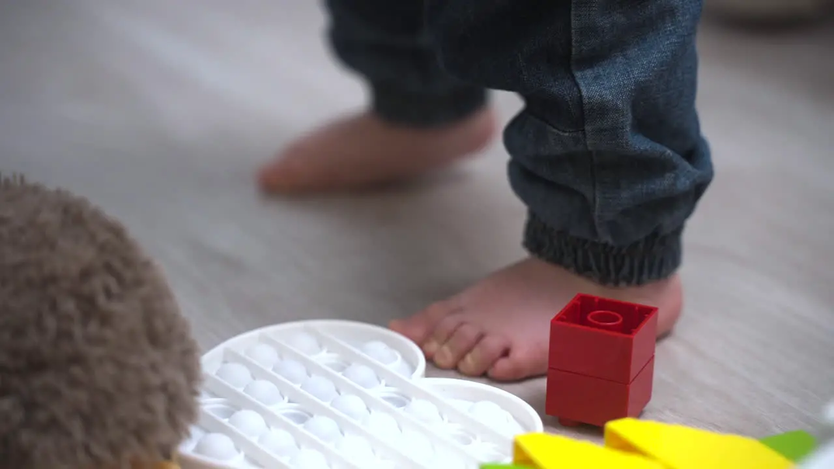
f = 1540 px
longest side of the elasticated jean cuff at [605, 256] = 6.2 centimetres
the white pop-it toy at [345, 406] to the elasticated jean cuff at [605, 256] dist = 12.9 centimetres
